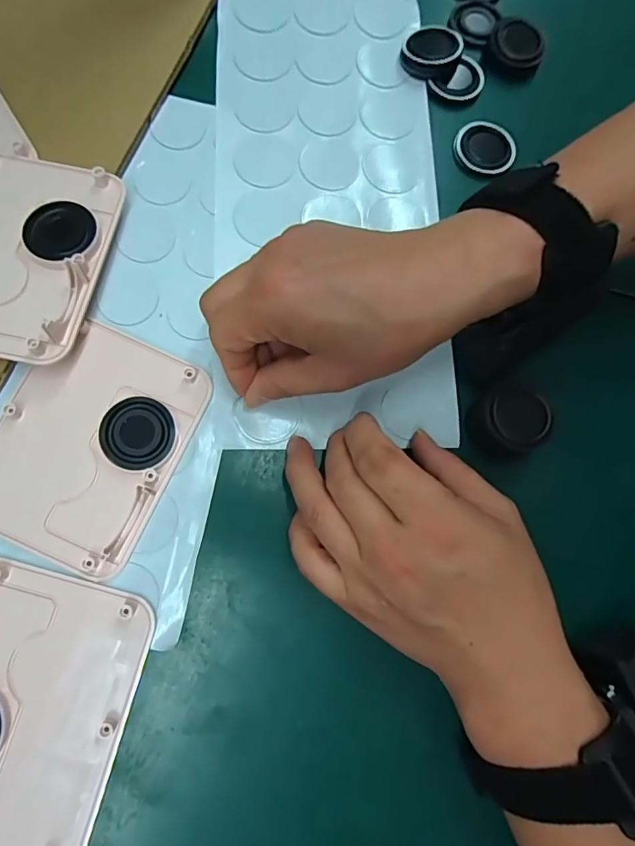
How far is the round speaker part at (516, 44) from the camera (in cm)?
35.3
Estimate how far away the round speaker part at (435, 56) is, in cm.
34.3
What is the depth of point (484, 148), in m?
0.332
